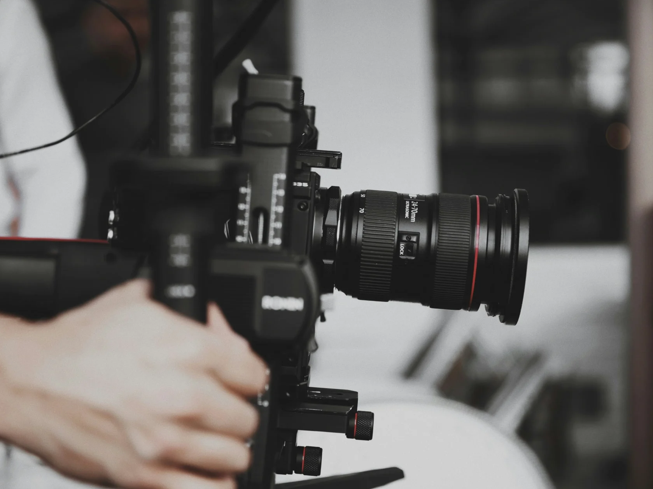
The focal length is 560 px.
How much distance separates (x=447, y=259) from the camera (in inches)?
22.0

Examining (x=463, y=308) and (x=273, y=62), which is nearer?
(x=463, y=308)

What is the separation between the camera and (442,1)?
219 centimetres

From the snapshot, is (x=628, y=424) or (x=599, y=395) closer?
(x=628, y=424)

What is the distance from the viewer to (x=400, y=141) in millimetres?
2078

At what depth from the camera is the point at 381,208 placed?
57cm

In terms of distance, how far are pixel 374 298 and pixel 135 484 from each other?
337 millimetres

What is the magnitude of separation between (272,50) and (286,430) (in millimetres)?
1849

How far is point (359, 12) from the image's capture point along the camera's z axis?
6.76ft

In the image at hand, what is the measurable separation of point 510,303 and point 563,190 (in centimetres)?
185

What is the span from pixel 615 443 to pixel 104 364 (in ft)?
7.50

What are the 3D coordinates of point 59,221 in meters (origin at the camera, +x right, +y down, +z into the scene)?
(-0.49, -0.04, 1.06)

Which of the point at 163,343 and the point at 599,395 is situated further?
the point at 599,395

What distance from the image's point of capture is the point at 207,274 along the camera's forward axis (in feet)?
0.98

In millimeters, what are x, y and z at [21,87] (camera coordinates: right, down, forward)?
(-531, -274, 996)

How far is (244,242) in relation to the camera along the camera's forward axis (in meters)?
0.39

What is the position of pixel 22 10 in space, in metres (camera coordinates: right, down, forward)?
(-0.55, -0.42, 1.03)

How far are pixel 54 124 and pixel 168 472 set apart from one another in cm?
95

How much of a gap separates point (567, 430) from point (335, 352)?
2.91 feet

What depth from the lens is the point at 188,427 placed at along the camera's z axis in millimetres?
287

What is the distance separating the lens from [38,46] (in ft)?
3.51

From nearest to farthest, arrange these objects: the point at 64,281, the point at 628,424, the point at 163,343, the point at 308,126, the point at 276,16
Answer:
the point at 163,343 → the point at 64,281 → the point at 308,126 → the point at 628,424 → the point at 276,16

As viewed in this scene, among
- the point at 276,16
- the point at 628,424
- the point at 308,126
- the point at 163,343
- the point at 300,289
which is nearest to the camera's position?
the point at 163,343
